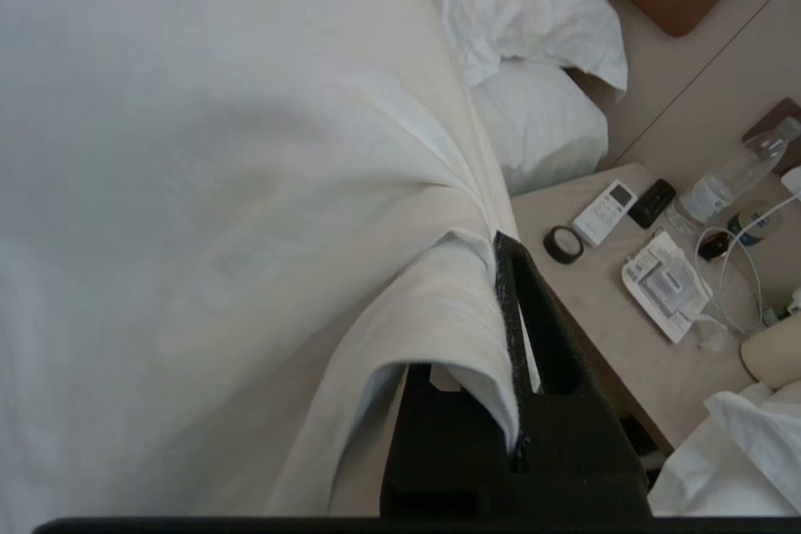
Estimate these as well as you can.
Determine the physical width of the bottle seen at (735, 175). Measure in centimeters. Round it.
7 cm
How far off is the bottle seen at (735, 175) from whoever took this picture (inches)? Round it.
34 in
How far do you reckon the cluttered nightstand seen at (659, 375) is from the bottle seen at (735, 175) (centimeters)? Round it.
43 cm
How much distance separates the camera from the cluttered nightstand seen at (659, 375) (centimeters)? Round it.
66 cm
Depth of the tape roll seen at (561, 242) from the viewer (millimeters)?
716 mm
